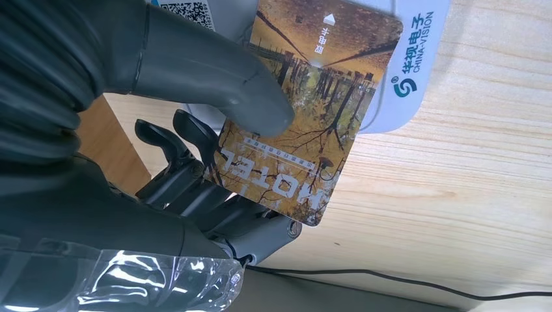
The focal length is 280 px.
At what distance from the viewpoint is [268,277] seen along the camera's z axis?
1.273 ft

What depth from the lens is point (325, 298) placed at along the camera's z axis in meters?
0.367

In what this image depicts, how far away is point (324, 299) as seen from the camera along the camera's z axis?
36.6 centimetres
